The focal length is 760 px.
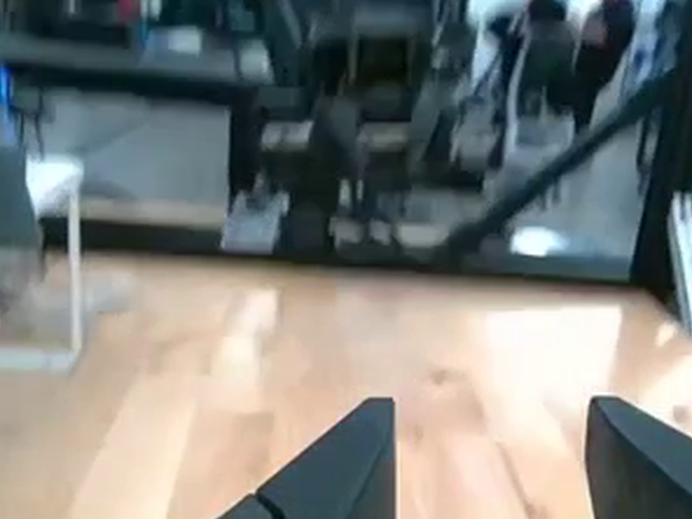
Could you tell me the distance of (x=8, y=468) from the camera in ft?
1.35

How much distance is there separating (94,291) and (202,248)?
13.5 cm

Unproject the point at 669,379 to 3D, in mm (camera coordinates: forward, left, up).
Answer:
(581, -260, -96)

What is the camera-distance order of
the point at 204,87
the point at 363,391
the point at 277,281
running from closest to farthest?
the point at 363,391 → the point at 277,281 → the point at 204,87

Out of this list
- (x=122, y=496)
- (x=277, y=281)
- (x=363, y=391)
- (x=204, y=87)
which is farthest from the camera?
(x=204, y=87)

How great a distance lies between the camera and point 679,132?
0.76 metres

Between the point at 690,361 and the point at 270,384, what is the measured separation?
36.0cm

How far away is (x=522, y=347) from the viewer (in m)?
0.62

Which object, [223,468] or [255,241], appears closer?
[223,468]

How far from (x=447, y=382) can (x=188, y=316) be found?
220 mm

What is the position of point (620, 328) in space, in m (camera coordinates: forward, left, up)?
(0.682, -0.256, -0.064)

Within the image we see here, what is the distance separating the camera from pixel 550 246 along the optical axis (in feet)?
2.70

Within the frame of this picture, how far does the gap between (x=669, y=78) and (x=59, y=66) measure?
2.752ft

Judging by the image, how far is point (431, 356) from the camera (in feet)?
1.94

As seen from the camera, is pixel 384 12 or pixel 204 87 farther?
pixel 204 87

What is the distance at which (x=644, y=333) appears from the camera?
67.4 cm

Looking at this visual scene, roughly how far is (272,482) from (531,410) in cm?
46.7

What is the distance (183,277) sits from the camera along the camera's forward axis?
2.352 feet

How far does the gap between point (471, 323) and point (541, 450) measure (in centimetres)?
21.0

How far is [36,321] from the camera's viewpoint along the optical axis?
0.59 meters

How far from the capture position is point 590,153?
777mm

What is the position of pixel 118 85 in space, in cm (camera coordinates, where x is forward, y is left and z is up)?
(114.4, 32.6, 25.2)

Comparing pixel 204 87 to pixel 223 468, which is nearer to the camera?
pixel 223 468
